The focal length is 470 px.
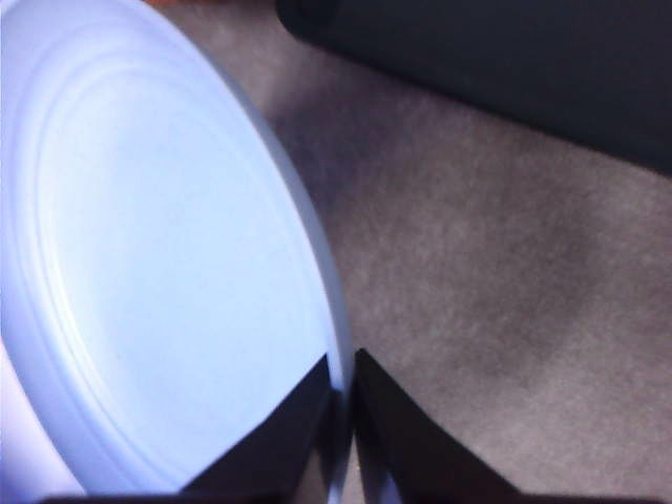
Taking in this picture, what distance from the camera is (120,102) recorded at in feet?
0.50

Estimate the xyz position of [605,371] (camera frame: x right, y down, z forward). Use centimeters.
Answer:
(11.2, 5.2, 20.5)

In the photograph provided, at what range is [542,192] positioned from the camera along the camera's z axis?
220mm

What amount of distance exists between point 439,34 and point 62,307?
22.2 cm

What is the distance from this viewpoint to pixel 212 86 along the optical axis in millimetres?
91

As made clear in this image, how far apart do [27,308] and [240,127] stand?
7.18 inches

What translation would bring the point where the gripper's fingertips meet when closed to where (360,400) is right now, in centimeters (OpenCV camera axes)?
(0.2, 0.1, -2.6)

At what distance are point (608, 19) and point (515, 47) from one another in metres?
0.04

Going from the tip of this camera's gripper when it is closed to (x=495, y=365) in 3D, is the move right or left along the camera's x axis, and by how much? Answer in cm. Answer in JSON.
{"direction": "right", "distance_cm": 7.0}

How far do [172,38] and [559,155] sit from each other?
18.0 centimetres

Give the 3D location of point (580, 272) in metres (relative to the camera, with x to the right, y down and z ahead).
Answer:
(0.105, 0.010, 0.211)

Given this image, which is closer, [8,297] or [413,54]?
[8,297]

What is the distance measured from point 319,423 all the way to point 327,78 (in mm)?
226

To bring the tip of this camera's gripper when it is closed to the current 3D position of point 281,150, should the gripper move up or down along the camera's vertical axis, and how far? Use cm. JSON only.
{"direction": "up", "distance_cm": 4.9}

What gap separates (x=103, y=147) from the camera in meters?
0.17

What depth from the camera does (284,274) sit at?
0.13 m

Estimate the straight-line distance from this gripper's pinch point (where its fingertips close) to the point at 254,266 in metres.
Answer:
0.04

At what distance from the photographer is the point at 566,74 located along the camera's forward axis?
0.22 meters

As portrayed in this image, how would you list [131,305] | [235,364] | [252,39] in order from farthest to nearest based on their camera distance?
[252,39] > [131,305] > [235,364]

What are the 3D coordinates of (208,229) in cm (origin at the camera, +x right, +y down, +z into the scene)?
(-4.2, -0.7, 14.6)

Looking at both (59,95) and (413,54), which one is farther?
(413,54)

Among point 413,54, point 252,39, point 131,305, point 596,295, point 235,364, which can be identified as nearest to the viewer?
point 235,364

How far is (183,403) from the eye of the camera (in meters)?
0.17

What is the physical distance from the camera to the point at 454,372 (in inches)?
9.03

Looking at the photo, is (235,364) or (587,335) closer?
(235,364)

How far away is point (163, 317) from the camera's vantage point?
174mm
